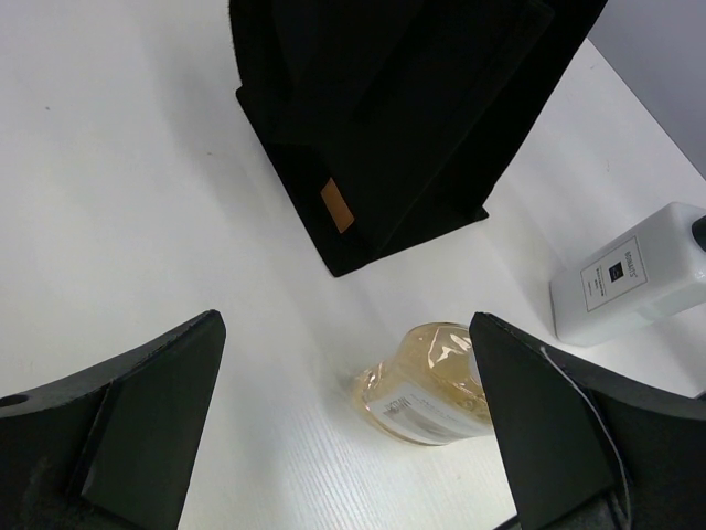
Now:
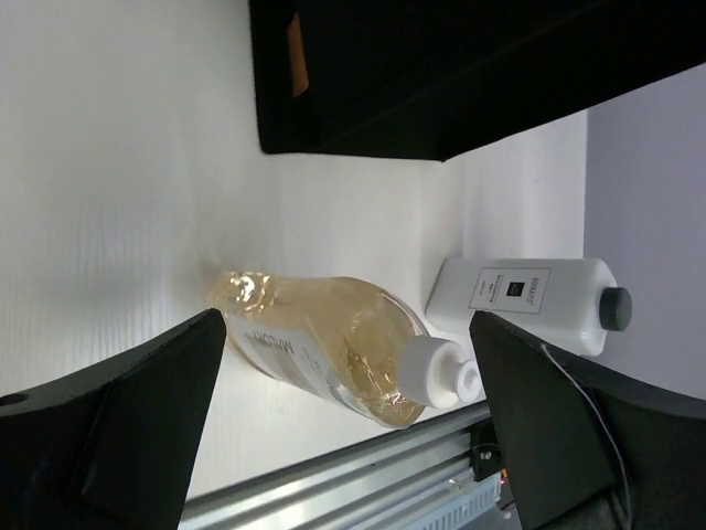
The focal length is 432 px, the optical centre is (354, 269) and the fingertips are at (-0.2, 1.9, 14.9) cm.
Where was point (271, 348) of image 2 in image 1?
[400, 411]
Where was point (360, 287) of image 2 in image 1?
[424, 329]
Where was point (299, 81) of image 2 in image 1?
[342, 220]
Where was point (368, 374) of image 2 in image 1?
[459, 387]
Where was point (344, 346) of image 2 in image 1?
[430, 376]
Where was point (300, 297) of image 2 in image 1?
[393, 359]
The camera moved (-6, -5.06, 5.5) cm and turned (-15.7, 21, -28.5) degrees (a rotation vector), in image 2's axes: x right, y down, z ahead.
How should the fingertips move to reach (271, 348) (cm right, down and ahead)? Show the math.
Match in image 1: (400, 411)
Lens distortion: small
With the camera's turn undone = (400, 411) rotated by (15.7, -21, 28.5) degrees = (201, 260)
Disparity in y = 260 - 348 = -88 px
Pixels from centre = 260 - 269 = -9 px
Depth = (focal length · move down - pixels from centre · move ahead) / disparity = (432 · (-5.06) - (-9) · 5.5) / (-88) = (-2185.92 - (-49.5)) / (-88) = -2136.42 / (-88) = 24.3 cm
Right of the camera = (x - centre x) · depth / focal length = (271 - 354) · 24.3 / 432 = -4.7 cm
Down from the camera = (y - centre y) · depth / focal length = (348 - 269) · 24.3 / 432 = 4.4 cm
Offset = (right, down, depth) - fingertips = (-4.7, 4.4, 24.3) - (-0.2, 1.9, 14.9) = (-4.5, 2.5, 9.4) cm
Would the fingertips close on that exact spot? no
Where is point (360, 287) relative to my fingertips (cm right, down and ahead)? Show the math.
Match in image 1: (424, 329)
Lens distortion: small
With the camera's turn undone = (424, 329) rotated by (15.7, -21, 28.5) degrees = (261, 200)
Disparity in x = 261 - 360 = -99 px
Pixels from centre = 261 - 354 = -93 px
Depth = (focal length · move right - pixels from centre · move ahead) / disparity = (432 · (-6) - (-93) · 5.5) / (-99) = (-2592 - (-511.5)) / (-99) = -2080.5 / (-99) = 21.0 cm
Right of the camera = (x - centre x) · depth / focal length = (360 - 354) · 21.0 / 432 = 0.3 cm
Down from the camera = (y - centre y) · depth / focal length = (287 - 269) · 21.0 / 432 = 0.9 cm
Offset = (right, down, depth) - fingertips = (0.3, 0.9, 21.0) - (-0.2, 1.9, 14.9) = (0.5, -1.0, 6.1) cm
Would the fingertips close on that exact spot? no
